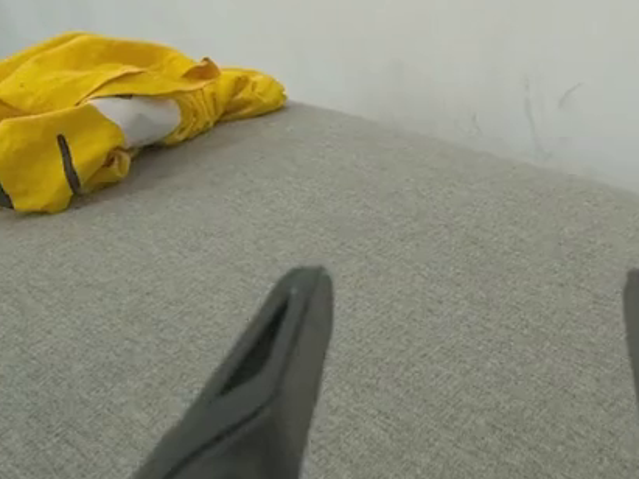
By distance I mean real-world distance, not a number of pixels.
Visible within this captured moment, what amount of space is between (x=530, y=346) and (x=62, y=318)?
0.20 m

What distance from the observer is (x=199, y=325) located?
0.33 m

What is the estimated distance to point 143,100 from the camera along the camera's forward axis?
1.579 ft

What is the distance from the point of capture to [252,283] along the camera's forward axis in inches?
13.87

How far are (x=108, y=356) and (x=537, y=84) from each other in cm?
38.8

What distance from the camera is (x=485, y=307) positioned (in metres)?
0.31

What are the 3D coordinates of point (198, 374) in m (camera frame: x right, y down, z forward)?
(-0.044, 0.050, 0.305)

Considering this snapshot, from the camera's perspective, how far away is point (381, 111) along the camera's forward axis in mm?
728

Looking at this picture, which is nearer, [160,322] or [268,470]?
[268,470]

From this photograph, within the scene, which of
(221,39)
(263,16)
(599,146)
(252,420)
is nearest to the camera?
(252,420)

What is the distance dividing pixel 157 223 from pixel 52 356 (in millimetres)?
108

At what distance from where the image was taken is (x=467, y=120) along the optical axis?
0.65 metres

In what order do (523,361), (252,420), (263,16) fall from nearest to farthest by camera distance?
(252,420) → (523,361) → (263,16)

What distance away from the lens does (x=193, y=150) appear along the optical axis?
517mm

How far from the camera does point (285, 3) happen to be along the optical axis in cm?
76.1

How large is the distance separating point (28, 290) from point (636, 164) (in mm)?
401

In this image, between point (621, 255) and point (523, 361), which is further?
point (621, 255)

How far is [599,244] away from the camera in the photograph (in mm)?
351

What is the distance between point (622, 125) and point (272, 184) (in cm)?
26.3

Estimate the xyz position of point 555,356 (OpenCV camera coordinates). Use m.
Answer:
(0.088, 0.044, 0.280)

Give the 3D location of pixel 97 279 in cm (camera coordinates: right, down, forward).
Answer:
(-9.9, 1.7, 38.1)

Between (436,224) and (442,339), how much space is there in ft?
0.32

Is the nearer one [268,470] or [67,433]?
[268,470]
